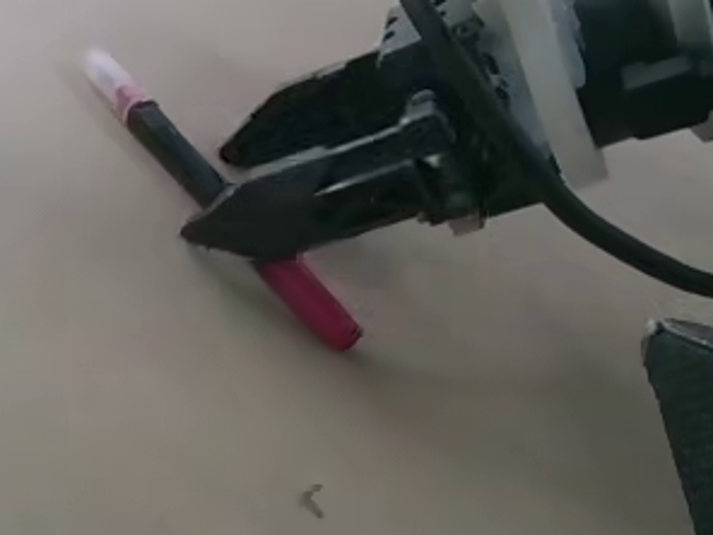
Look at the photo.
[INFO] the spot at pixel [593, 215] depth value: 23.8 cm
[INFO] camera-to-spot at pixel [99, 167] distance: 29.5 cm
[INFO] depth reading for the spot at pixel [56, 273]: 25.6 cm
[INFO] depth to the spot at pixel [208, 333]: 25.7 cm
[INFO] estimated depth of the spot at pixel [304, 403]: 25.0 cm
